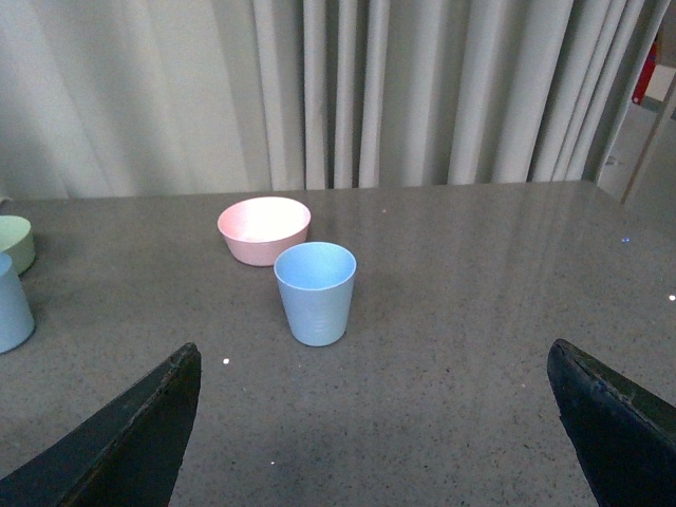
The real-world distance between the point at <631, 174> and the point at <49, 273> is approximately 45.7 inches.
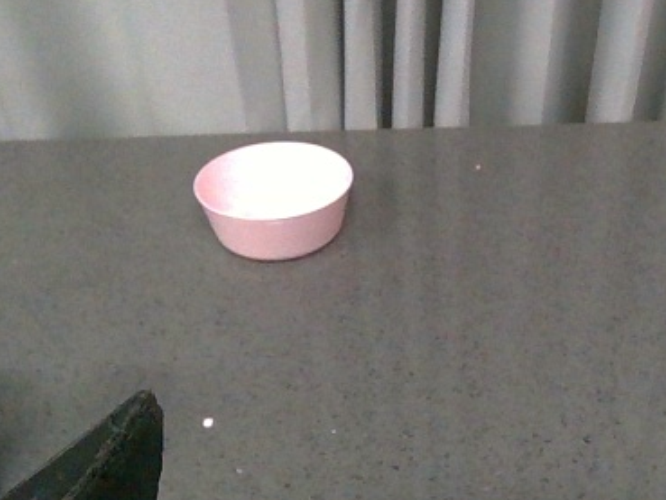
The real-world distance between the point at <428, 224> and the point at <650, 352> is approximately 8.1 inches.
